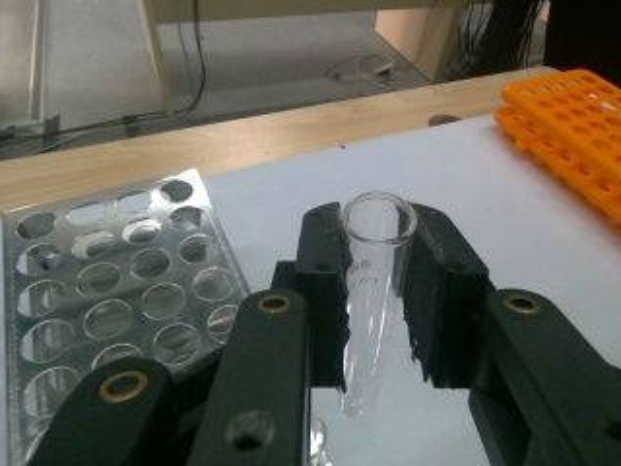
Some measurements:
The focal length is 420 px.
Prompt: So how much further back is the spot at 542,144 than the metal tube rack near 113,292, then?
Options: 19.3 centimetres | 10.1 centimetres
Response: 19.3 centimetres

Prompt: Where along the depth axis is the spot at 45,33, counting from the camera?
Options: 378.7 centimetres | 51.9 centimetres | 100.6 centimetres | 195.2 centimetres
Response: 195.2 centimetres

Prompt: What's the camera's distance to the spot at 554,420?
Options: 8.5 centimetres | 5.0 centimetres | 14.2 centimetres | 24.0 centimetres
Response: 5.0 centimetres

Prompt: Of the spot at 235,26 and the spot at 253,84, which lies nearer to the camera?
Options: the spot at 253,84 | the spot at 235,26
Response: the spot at 253,84

Prompt: The spot at 470,317 closer than the spot at 592,32?
Options: Yes | No
Response: Yes

Prompt: what's the real distance the spot at 592,32 to the metal tube rack near 113,292
Options: 135.6 centimetres | 613.8 centimetres | 371.0 centimetres | 224.3 centimetres
Response: 135.6 centimetres

Prompt: I'm wondering how far the spot at 253,84 is from the spot at 45,33.
Options: 103.4 centimetres | 63.2 centimetres
Response: 103.4 centimetres

